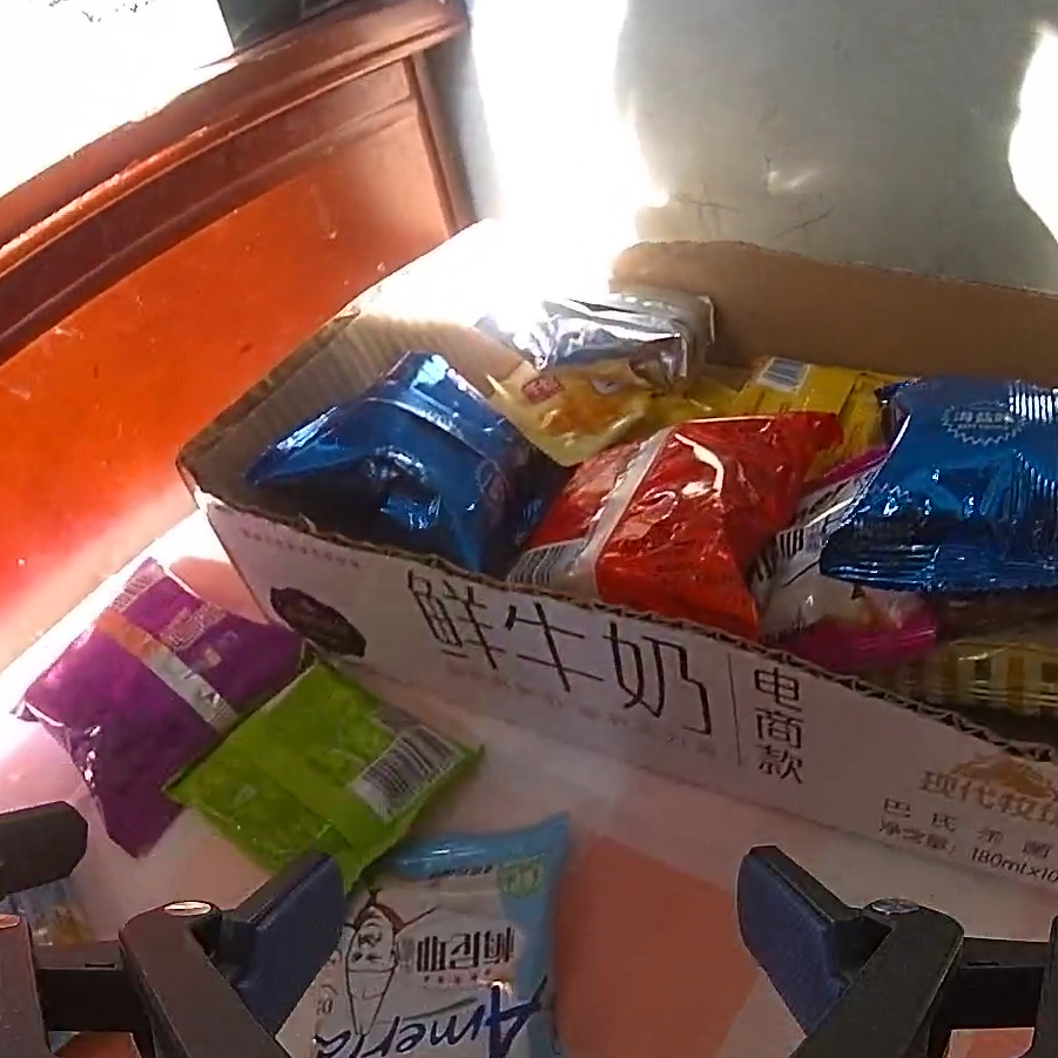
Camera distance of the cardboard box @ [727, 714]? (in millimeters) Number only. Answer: 199
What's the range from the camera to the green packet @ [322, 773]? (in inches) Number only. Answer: 9.9
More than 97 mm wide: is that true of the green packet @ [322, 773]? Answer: Nope
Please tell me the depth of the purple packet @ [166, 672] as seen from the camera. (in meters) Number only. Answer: 0.275
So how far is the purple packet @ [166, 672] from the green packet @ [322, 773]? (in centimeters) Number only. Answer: 7.1
